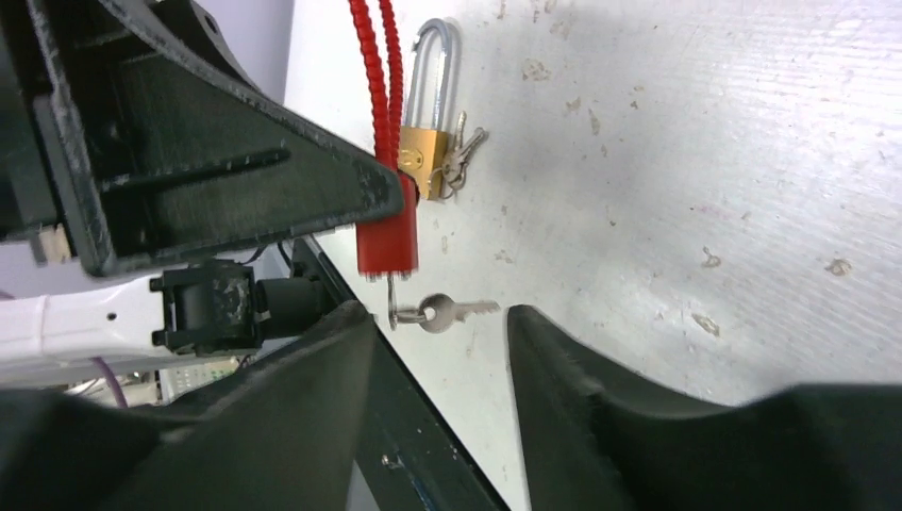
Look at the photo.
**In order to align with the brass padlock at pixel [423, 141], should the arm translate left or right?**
left

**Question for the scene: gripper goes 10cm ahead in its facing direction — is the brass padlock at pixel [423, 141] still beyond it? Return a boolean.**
true

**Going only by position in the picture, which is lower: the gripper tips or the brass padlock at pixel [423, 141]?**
the gripper tips

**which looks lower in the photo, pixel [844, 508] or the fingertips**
pixel [844, 508]

